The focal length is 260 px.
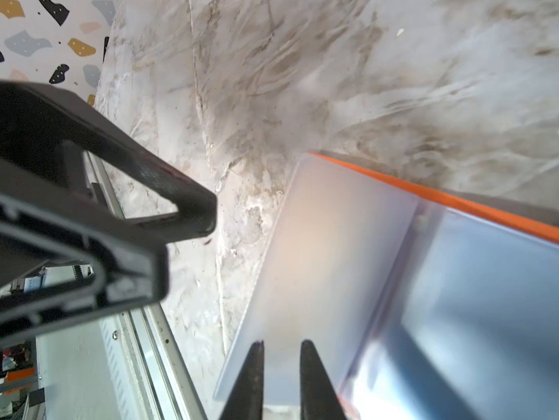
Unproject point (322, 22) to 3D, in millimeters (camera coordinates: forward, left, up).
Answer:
(154, -26, 104)

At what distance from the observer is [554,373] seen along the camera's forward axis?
0.080 m

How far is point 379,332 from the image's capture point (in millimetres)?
116

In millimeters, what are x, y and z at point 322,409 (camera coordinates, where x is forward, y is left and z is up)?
(65, -11, -45)

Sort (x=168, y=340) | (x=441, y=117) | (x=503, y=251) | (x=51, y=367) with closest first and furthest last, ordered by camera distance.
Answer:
(x=503, y=251) → (x=441, y=117) → (x=168, y=340) → (x=51, y=367)

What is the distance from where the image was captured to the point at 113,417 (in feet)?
1.036

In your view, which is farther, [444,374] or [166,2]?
[166,2]

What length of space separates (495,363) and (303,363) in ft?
0.218

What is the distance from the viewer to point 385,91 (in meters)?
0.127

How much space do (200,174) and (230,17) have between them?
4.91 inches

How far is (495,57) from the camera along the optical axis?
0.325 ft

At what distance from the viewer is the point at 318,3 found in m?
0.157

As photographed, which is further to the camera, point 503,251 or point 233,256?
point 233,256

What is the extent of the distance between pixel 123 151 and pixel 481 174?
13.2cm

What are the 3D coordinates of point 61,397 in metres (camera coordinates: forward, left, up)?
(0.481, 0.388, -0.311)

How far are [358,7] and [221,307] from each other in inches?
7.91

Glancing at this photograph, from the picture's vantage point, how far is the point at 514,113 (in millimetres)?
94

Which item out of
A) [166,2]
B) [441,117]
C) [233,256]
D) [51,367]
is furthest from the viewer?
[51,367]

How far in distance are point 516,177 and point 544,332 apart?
0.159 feet

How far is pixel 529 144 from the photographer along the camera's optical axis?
0.091 m

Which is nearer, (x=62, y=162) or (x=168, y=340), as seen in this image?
(x=62, y=162)

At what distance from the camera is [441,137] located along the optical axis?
0.359ft

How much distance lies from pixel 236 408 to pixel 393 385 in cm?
7.7
